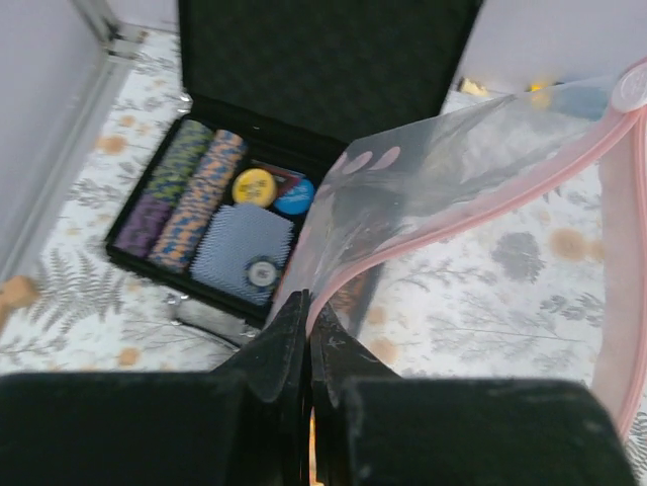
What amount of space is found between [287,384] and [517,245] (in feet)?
1.60

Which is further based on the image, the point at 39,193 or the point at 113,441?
the point at 39,193

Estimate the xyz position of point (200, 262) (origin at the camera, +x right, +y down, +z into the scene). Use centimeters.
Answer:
(-13.5, 2.2, 47.4)

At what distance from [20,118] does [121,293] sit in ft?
0.90

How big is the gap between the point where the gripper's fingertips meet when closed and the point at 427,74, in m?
0.35

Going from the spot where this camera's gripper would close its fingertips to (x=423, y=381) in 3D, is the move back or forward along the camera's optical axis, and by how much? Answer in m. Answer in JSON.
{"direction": "back", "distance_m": 0.115}

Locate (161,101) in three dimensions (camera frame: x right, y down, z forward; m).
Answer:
(-0.218, -0.189, 0.579)

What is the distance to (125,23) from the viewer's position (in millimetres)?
634

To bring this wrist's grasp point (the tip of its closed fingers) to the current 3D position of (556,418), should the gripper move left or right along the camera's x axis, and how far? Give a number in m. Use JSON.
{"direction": "right", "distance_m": 0.022}

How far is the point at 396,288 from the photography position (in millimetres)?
490

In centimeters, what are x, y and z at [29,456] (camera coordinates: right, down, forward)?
(-2.1, 1.5, 3.0)

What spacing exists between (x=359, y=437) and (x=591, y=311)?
537 mm

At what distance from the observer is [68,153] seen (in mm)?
568

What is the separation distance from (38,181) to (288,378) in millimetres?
621

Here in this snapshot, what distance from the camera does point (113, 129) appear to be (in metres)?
0.57

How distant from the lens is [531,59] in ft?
1.75

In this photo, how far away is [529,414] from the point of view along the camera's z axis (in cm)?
3.2

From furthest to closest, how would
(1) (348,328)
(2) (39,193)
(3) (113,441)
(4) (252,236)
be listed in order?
(2) (39,193)
(4) (252,236)
(1) (348,328)
(3) (113,441)

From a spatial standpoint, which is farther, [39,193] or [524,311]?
[39,193]

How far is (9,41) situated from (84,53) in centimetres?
12.6

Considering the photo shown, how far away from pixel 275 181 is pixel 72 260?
25.9cm

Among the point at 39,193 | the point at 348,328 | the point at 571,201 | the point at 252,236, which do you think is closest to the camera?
the point at 348,328

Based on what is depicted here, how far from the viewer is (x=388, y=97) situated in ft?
1.49

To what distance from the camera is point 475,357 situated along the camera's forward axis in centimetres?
46.4

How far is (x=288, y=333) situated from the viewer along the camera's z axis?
0.337 feet

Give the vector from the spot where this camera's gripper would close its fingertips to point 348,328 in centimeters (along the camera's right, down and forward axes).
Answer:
(3.1, 6.8, 30.2)

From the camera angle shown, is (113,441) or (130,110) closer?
(113,441)
